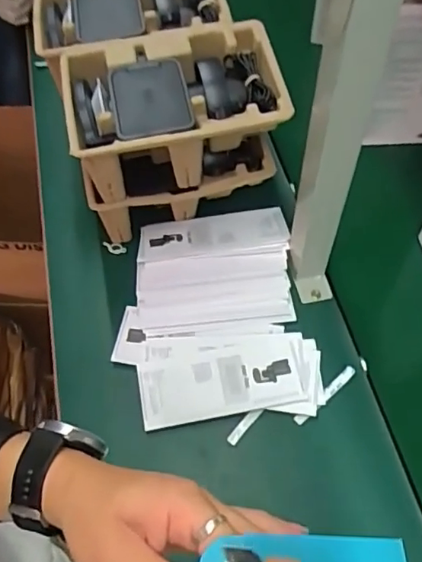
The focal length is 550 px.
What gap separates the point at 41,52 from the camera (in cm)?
61.9

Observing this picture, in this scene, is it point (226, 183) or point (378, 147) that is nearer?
point (226, 183)

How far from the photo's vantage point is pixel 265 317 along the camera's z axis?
0.663 m

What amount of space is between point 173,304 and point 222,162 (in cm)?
18.7

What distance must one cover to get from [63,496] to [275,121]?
0.394 meters

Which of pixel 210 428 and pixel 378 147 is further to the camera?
pixel 378 147

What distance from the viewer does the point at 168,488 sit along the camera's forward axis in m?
0.312

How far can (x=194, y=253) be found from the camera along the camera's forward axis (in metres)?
0.690

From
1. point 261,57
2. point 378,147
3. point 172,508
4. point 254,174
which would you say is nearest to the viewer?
point 172,508

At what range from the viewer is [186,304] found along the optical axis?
66.9 cm

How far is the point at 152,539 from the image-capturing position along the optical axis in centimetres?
30.3

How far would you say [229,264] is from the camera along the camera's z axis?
68.3cm

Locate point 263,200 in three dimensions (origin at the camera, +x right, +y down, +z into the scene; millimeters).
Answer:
(69, -107, 730)

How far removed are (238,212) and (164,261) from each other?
0.133 meters

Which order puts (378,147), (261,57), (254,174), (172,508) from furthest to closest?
(378,147)
(254,174)
(261,57)
(172,508)

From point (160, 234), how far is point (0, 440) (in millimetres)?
403

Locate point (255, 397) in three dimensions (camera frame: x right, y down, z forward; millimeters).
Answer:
(49, 127, 613)

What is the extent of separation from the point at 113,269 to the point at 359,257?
0.405m

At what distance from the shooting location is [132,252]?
0.736 m

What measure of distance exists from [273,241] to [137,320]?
0.193 m

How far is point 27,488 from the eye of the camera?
345 millimetres

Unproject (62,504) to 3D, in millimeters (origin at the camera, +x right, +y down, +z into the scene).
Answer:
(-87, 131, 331)

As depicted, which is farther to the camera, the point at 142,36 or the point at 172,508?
the point at 142,36
